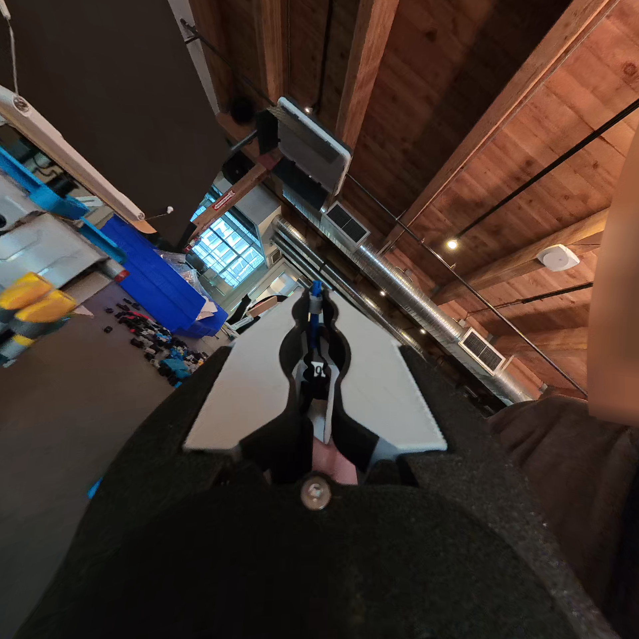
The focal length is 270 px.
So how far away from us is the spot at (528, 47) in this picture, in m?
roughly 1.82 m
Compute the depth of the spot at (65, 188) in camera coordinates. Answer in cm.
roughly 11 cm
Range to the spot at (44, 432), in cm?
roughly 17 cm
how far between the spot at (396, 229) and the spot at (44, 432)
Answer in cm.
roughly 395 cm
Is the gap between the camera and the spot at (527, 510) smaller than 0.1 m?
yes
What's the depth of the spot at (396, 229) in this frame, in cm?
roughly 368 cm
